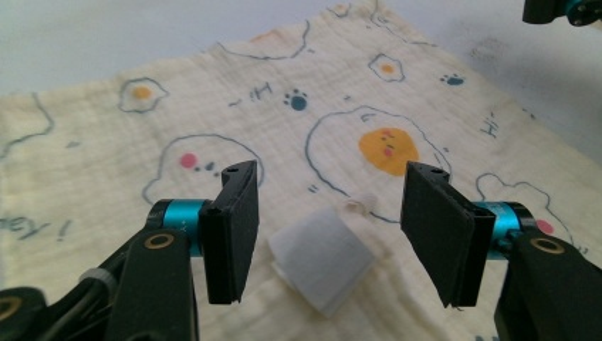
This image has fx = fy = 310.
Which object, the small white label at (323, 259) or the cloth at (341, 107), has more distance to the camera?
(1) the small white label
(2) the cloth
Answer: (2)
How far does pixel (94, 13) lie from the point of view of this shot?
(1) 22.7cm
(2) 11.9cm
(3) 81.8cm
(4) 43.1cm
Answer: (1)
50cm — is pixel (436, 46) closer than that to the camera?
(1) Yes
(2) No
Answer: (1)
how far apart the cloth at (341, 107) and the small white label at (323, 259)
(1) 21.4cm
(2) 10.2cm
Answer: (2)
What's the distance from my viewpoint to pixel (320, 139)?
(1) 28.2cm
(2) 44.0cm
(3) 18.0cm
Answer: (3)
